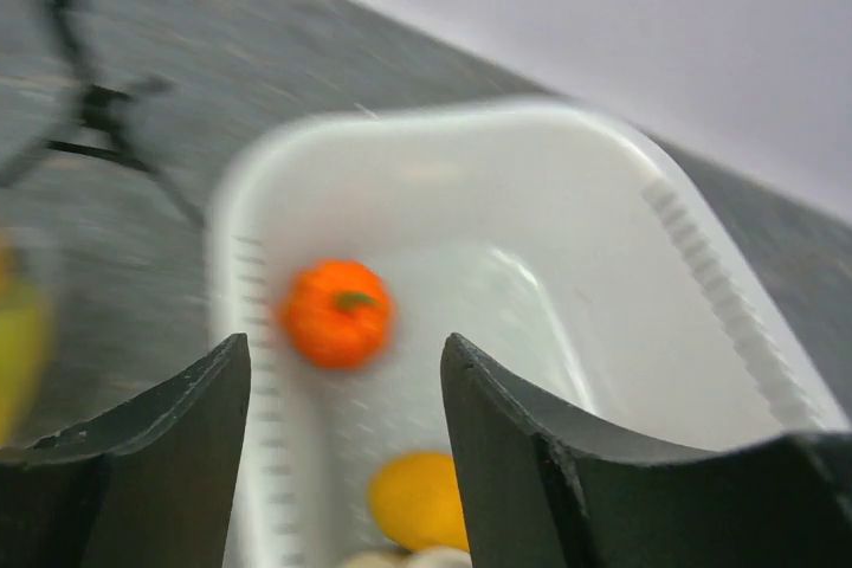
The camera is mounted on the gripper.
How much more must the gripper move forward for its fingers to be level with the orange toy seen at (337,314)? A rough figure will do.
0.13 meters
